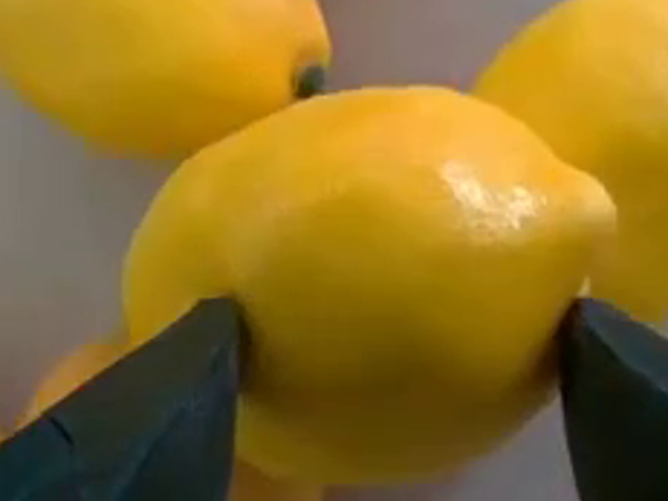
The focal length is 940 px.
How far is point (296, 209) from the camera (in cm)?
10.7
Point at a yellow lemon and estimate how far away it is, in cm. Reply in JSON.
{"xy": [374, 270], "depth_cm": 10.3}
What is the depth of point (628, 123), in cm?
13.4
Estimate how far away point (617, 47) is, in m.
0.137
